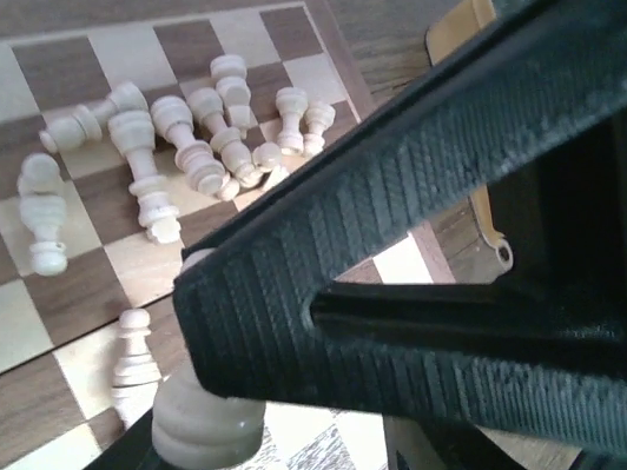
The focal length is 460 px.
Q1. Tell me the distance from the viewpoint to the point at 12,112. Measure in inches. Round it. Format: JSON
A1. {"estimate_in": 7}

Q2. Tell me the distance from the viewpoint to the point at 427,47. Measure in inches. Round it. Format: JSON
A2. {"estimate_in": 14}

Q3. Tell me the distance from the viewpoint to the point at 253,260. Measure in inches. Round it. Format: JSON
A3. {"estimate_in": 2}

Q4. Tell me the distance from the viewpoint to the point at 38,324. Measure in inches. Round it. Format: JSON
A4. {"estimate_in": 6}

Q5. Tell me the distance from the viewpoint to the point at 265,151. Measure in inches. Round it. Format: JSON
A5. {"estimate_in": 8}

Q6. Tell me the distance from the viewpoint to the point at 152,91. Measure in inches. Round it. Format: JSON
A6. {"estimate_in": 8}

